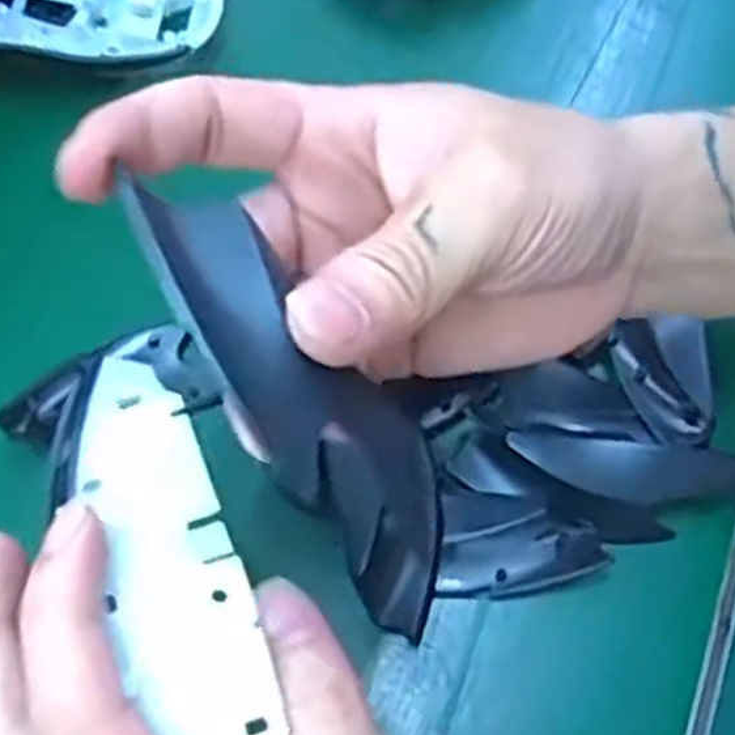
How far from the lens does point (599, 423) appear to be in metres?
0.343

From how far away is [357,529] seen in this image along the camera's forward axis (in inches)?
13.11

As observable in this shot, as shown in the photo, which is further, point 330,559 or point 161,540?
point 330,559

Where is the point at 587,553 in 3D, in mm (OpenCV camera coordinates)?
(70, 59, 323)

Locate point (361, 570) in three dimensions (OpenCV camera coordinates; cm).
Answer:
(-0.2, 6.5, 32.9)

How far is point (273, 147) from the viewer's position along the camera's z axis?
0.234 m

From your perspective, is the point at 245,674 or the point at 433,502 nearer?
the point at 245,674

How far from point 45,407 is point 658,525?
0.206 metres

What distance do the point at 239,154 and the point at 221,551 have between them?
0.089m

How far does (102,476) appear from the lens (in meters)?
0.227

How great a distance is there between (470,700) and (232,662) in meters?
0.129

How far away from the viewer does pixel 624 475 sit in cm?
32.3

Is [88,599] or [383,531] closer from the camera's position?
[88,599]

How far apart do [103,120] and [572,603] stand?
0.211 metres

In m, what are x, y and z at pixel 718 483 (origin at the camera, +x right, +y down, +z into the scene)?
(0.113, 0.037, 0.326)

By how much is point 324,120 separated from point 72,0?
250 mm

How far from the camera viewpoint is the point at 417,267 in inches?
8.22

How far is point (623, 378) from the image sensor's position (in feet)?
1.141

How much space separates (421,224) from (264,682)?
3.91 inches

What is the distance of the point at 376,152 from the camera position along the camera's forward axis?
23.7 centimetres

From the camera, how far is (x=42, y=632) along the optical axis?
0.198 metres
